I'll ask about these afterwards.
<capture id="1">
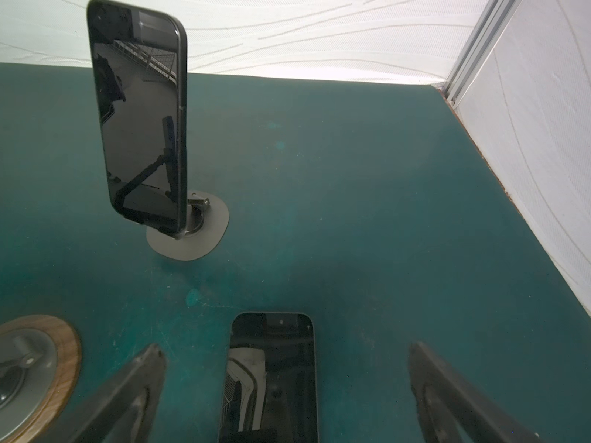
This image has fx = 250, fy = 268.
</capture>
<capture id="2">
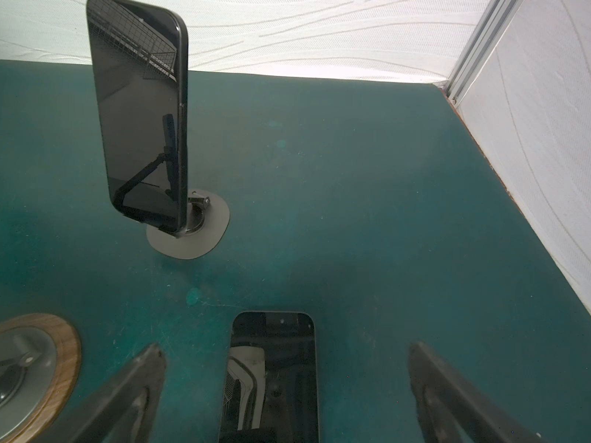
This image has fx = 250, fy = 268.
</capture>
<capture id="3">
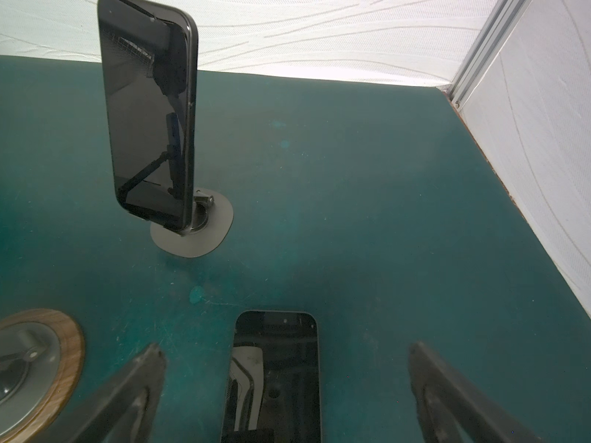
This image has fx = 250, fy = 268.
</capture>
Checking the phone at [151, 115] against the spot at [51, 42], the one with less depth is the phone at [151, 115].
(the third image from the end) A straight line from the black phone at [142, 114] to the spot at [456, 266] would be 32.1 centimeters long.
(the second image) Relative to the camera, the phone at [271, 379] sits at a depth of 19.7 centimeters.
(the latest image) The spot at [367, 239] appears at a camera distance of 28.2 centimeters.
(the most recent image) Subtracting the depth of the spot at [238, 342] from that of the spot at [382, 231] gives 8.0 centimeters.
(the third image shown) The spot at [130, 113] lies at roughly 17.5 centimeters from the camera.
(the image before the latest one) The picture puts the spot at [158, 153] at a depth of 18.1 centimeters.
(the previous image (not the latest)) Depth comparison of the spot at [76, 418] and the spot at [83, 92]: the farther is the spot at [83, 92].
